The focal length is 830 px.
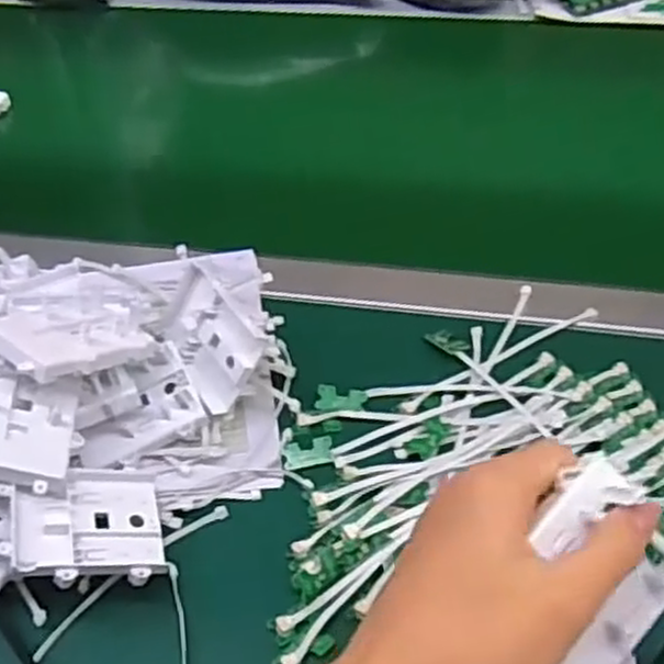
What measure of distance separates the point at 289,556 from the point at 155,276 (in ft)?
0.801

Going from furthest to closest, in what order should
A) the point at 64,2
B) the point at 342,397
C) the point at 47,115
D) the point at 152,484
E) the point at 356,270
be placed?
the point at 47,115
the point at 64,2
the point at 356,270
the point at 342,397
the point at 152,484

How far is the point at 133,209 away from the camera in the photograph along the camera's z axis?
1.157m

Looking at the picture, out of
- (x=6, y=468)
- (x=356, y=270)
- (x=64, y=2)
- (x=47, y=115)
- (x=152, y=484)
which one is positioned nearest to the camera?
(x=6, y=468)

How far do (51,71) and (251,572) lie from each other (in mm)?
778

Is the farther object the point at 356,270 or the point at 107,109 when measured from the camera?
the point at 107,109

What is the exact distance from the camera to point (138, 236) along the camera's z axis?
117.8 cm

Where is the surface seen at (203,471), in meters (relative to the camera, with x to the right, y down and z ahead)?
(-0.077, 0.084, 0.497)

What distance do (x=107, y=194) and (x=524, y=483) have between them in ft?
3.066

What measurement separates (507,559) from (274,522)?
0.206 m

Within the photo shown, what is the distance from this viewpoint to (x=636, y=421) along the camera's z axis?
0.509 m

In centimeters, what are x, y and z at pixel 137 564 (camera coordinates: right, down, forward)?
(-10.2, 12.2, 43.3)

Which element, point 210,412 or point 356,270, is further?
point 356,270

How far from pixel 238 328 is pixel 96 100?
2.210 ft

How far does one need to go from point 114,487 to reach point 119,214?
760 mm

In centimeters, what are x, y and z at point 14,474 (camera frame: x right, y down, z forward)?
(-16.5, 7.4, 42.7)

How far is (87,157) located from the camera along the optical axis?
1.103 metres

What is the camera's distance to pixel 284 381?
53.8 cm

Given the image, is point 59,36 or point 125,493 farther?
point 59,36

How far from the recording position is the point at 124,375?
49.1 centimetres

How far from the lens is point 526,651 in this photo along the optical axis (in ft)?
0.912

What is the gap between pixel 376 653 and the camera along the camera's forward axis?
0.960 ft

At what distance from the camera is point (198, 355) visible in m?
0.524
